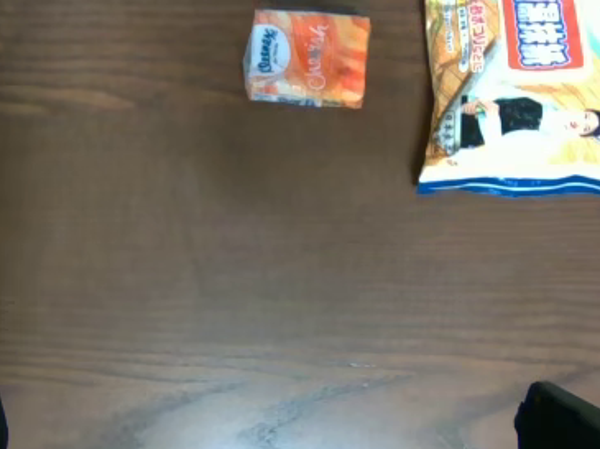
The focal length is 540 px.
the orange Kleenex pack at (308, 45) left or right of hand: right
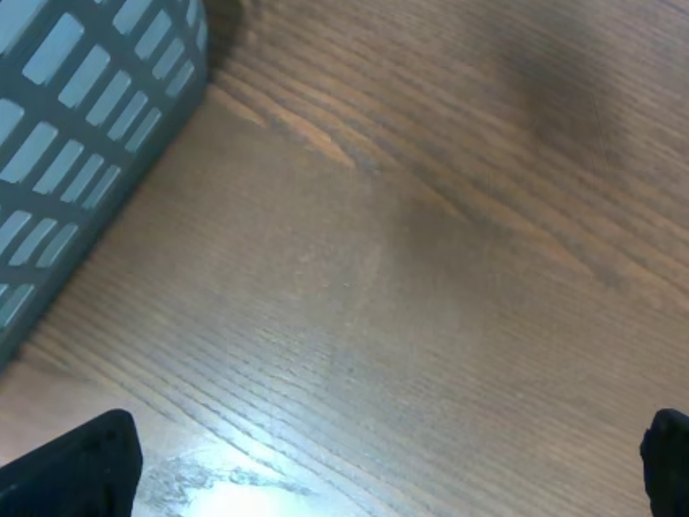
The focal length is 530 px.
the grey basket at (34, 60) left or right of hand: left
